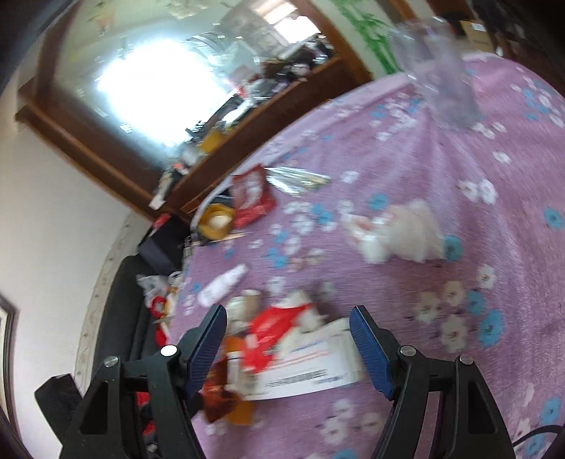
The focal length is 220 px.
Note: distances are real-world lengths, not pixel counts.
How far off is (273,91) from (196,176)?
492 millimetres

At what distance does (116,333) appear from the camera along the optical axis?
94.3 centimetres

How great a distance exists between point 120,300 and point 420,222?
1.481m

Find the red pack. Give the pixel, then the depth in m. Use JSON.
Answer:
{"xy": [276, 328], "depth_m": 0.173}

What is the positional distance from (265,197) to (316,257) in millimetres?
180

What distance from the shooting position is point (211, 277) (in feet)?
1.286

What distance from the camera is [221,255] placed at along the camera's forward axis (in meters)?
0.406

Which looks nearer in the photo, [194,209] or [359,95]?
[359,95]

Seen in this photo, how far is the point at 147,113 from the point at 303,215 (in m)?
1.362

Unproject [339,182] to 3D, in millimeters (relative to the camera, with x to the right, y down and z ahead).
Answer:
(76, -94, 288)

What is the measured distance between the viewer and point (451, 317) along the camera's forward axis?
12.5 centimetres

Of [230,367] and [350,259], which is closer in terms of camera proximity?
[230,367]

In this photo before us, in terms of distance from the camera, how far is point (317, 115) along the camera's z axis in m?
0.409

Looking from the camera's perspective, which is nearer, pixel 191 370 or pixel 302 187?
pixel 191 370

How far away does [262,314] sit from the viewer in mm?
192

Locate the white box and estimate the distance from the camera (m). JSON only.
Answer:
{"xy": [310, 367], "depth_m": 0.144}

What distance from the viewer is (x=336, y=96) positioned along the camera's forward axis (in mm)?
528

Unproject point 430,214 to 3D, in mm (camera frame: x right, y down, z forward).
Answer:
(118, -29, 147)

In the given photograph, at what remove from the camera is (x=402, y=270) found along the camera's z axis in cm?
17.5
